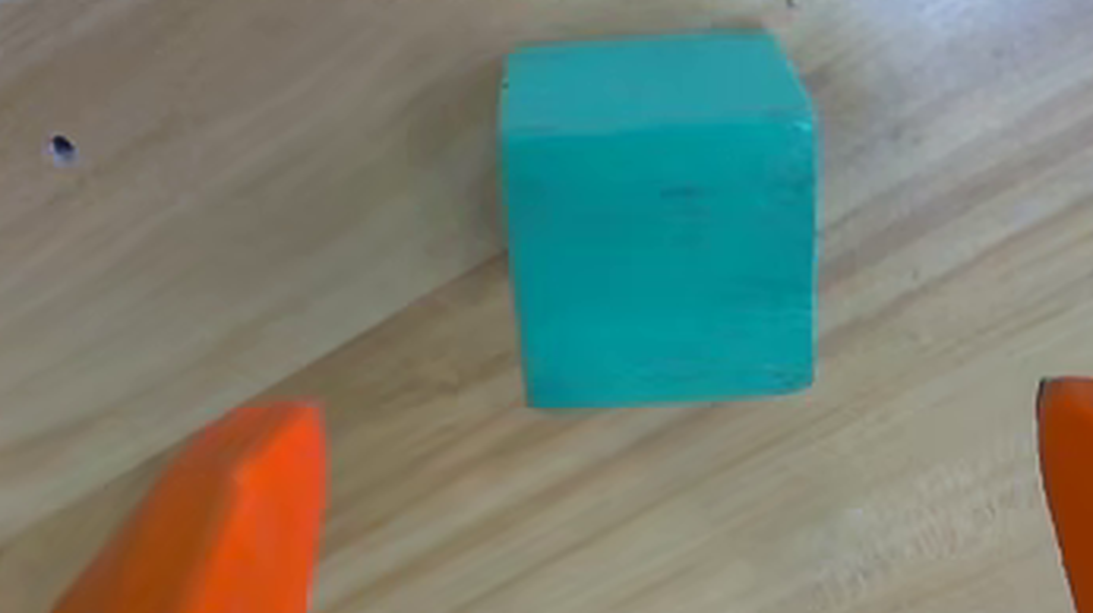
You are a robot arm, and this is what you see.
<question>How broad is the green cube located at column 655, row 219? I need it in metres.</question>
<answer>0.040 meters.</answer>
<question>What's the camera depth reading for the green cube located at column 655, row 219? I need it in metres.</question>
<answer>0.160 meters.</answer>
